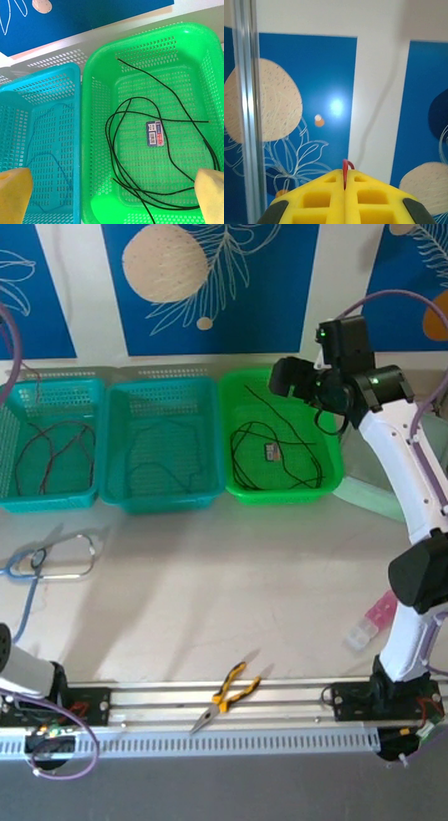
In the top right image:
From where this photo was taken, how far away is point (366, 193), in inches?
Close to 2.8 inches.
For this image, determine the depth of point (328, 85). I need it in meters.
0.473 meters, roughly.
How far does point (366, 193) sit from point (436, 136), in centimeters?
Roughly 46.0 centimeters.
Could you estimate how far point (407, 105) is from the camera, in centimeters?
45.2 centimeters from the camera.
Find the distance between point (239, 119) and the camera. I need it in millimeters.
Close to 486 millimeters.
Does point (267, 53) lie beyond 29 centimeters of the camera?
yes
